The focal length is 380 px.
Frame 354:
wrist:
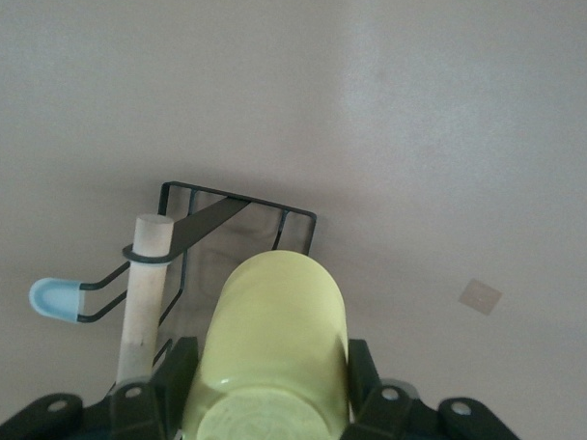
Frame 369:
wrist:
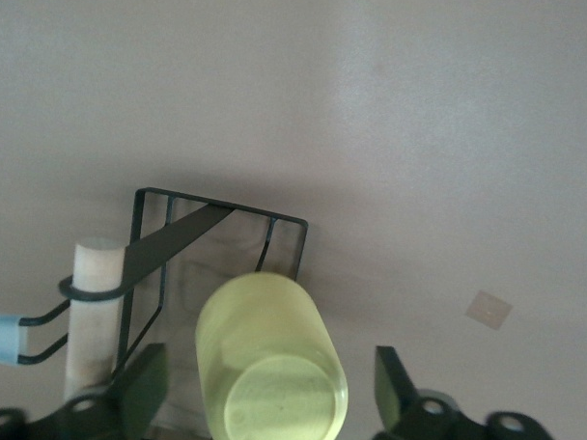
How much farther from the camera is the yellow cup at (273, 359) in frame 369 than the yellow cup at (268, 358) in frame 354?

0.028 meters

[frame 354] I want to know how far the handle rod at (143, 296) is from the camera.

0.144 meters

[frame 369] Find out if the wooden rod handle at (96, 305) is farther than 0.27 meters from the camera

no

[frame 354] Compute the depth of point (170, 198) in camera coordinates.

0.321 meters

